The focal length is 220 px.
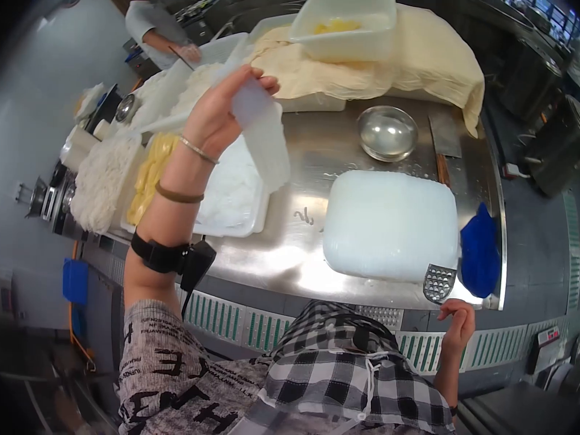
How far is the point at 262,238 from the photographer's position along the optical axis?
2.039 ft

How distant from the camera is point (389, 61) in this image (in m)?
0.454

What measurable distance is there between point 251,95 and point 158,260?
22.8 cm

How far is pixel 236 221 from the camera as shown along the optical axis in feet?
1.985

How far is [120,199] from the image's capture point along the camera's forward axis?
2.017 feet

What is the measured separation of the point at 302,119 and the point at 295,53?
214 mm

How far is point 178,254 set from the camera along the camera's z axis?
0.252m

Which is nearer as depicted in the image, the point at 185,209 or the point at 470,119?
the point at 185,209

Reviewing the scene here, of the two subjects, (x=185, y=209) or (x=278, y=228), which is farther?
(x=278, y=228)

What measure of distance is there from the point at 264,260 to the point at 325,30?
0.758 m

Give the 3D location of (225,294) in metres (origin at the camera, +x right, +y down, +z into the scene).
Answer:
(-0.427, 0.501, 1.354)

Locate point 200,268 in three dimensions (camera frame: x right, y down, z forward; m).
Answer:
(-0.116, 0.066, 0.268)

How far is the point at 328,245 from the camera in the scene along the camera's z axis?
49.7 centimetres

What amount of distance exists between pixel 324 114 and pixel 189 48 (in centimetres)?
78.0

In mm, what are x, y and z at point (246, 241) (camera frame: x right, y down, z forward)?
(-125, 69, 628)

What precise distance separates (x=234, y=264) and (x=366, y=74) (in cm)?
65.4

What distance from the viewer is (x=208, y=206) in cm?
60.6

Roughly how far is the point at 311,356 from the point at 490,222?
607 mm

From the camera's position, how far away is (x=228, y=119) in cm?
23.4

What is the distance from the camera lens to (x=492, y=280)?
0.393 m
